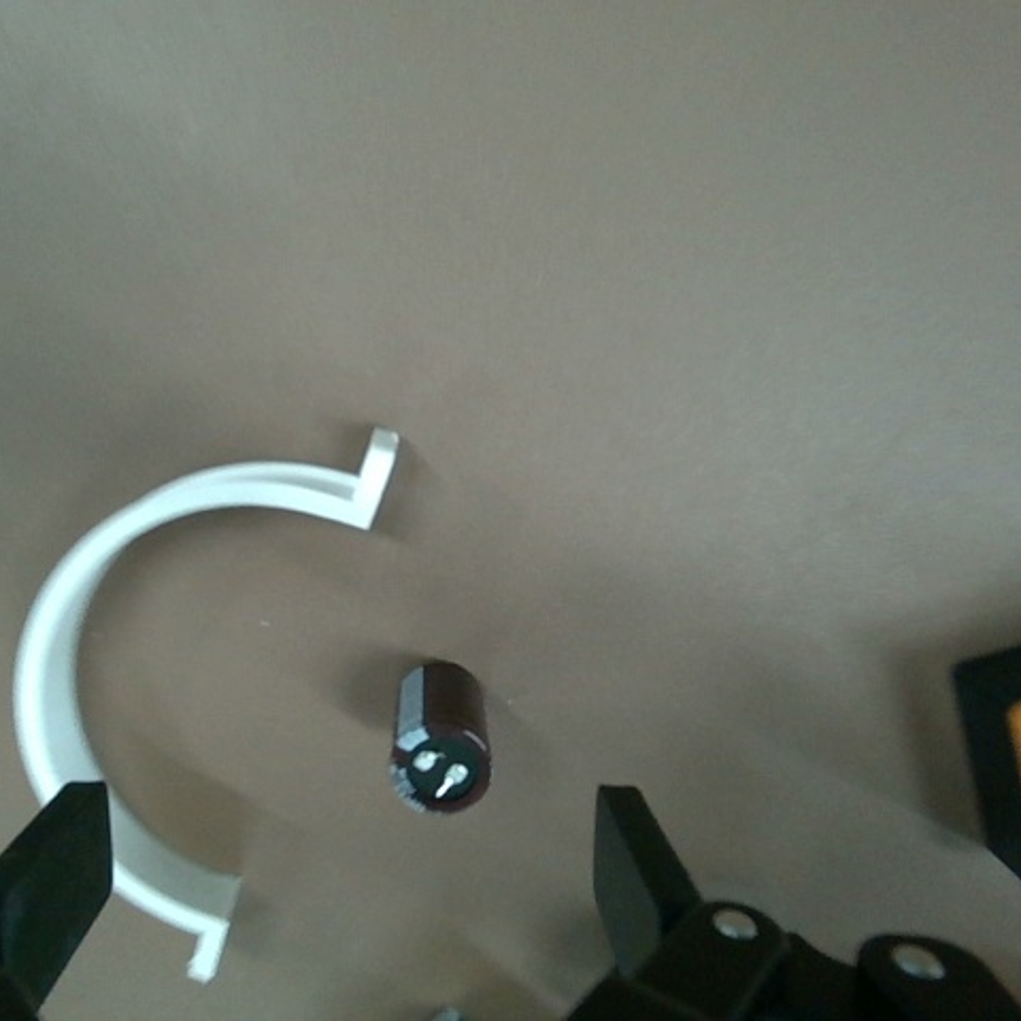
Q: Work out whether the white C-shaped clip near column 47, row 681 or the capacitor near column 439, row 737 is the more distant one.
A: The white C-shaped clip is deeper.
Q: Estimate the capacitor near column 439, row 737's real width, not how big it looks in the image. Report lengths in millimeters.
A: roughly 26 mm
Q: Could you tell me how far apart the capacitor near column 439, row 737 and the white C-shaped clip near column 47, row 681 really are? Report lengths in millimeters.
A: I'd say 128 mm.
